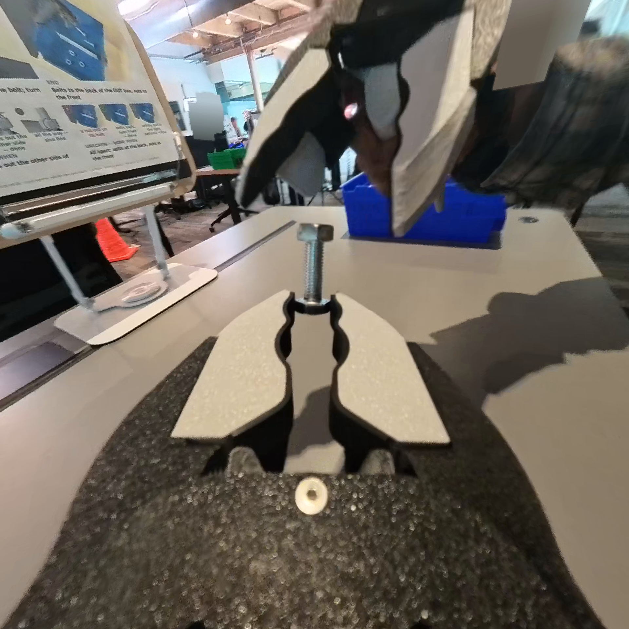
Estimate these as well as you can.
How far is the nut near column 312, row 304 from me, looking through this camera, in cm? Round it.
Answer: Roughly 13 cm.
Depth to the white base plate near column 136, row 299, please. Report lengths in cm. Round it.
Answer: The white base plate near column 136, row 299 sits about 44 cm away.
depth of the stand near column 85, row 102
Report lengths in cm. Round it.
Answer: Looks like 33 cm.
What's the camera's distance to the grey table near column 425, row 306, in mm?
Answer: Its depth is about 349 mm.
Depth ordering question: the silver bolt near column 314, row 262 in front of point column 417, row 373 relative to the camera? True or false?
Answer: False
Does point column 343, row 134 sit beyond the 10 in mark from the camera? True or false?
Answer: False
